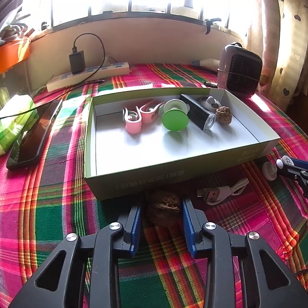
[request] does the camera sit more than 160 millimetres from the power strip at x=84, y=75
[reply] yes
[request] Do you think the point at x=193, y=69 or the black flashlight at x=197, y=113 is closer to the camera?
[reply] the black flashlight at x=197, y=113
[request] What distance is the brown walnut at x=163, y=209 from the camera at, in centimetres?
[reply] 10 centimetres
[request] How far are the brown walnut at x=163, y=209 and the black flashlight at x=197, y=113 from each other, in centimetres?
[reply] 15 centimetres
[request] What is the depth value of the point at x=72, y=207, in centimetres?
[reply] 12 centimetres
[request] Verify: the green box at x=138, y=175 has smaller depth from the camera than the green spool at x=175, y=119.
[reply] yes
